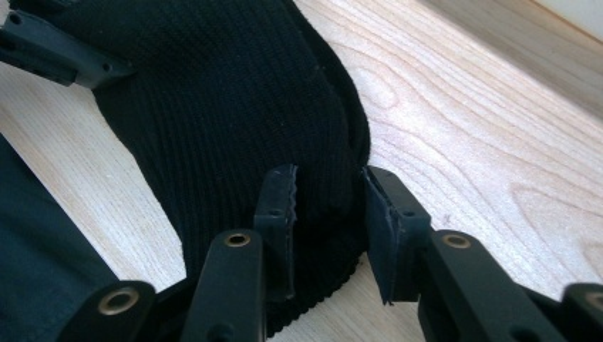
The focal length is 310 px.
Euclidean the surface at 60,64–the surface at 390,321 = 14.8 cm
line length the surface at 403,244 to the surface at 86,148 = 14.7 cm
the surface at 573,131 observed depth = 11.2 cm
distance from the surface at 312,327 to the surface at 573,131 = 12.0 cm
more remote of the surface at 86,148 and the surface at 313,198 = The surface at 86,148
